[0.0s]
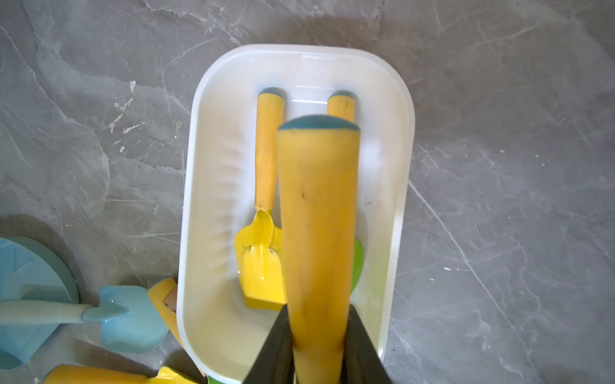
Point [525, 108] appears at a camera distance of 19.9cm.
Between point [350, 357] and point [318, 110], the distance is 19.1cm.
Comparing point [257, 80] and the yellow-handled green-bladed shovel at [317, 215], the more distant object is point [257, 80].
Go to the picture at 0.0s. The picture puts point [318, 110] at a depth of 21.4cm.
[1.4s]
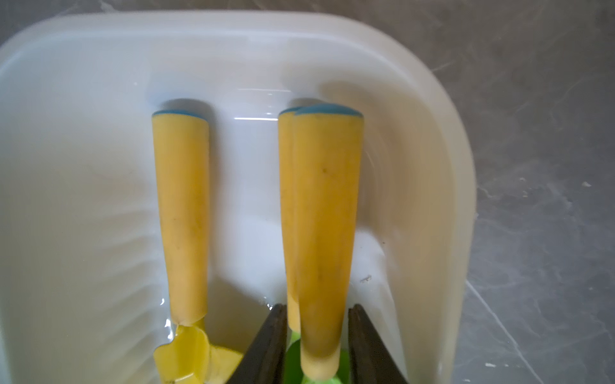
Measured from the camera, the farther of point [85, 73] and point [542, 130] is point [542, 130].
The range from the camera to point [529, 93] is 11.6cm.
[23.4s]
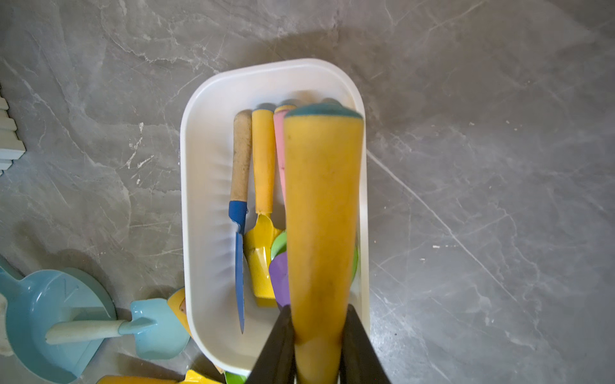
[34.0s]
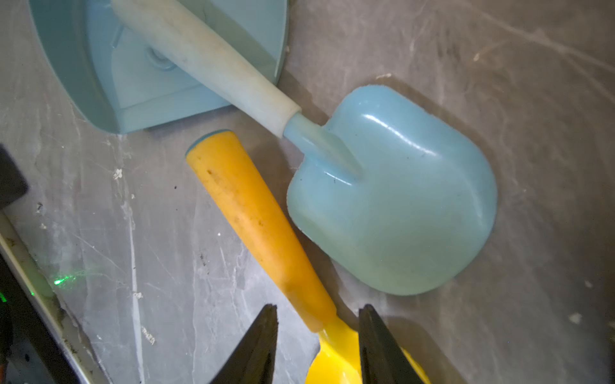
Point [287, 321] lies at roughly 12.7cm from the camera.
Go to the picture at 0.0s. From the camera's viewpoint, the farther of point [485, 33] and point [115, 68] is point [115, 68].
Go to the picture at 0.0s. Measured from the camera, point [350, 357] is 6.9cm away.
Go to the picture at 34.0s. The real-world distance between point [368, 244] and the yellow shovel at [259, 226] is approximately 5.5cm.
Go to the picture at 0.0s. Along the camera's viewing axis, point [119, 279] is 25.9cm out.
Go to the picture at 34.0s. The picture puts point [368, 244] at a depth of 11.1cm.
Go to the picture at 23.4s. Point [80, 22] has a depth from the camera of 30.6cm.
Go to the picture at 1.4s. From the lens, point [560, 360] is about 13.5cm away.
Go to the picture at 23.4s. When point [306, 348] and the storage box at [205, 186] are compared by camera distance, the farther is the storage box at [205, 186].
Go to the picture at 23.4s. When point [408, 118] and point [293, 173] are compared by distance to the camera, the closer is point [293, 173].
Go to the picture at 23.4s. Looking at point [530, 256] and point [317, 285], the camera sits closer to point [317, 285].
